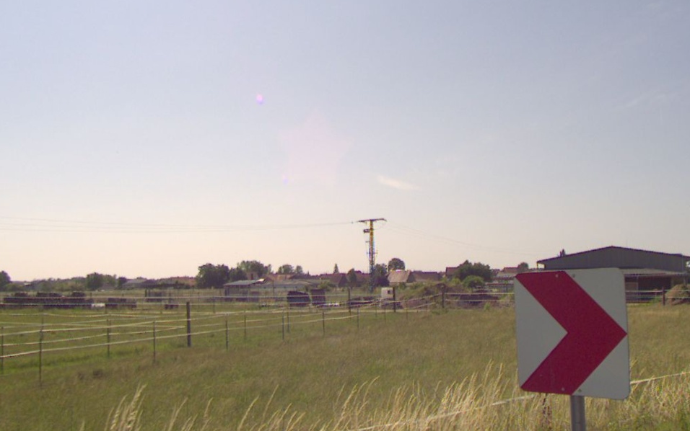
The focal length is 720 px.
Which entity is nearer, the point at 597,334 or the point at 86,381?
the point at 86,381

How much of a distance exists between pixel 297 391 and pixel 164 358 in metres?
11.4

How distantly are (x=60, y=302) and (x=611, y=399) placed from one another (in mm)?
71431

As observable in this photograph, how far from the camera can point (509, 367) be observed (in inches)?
838

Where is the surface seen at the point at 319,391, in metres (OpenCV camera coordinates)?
(-0.62, 4.05, 16.89)

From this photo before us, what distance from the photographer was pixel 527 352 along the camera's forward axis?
2588 centimetres

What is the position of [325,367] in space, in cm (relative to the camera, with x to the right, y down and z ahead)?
(-60, 461, 2237)

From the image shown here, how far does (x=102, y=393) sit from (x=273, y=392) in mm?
4349

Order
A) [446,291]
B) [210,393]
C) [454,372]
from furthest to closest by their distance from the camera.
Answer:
[446,291]
[454,372]
[210,393]

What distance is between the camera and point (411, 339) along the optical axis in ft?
109

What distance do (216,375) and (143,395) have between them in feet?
11.0

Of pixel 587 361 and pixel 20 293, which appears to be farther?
pixel 20 293

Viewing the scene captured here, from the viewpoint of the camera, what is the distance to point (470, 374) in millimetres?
20237

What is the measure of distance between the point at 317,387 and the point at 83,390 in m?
5.86

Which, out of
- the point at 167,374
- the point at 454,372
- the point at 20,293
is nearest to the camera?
the point at 454,372

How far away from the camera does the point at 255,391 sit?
17027 millimetres

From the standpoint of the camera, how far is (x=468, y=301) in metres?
70.2

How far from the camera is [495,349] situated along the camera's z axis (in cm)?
2703

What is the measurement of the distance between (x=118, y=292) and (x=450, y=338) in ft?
165

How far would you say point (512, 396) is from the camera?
14.8 metres

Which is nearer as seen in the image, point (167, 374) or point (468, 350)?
point (167, 374)

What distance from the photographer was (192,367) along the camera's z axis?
2242 centimetres

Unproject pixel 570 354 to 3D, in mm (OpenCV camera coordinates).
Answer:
(7796, 4671, 25039)
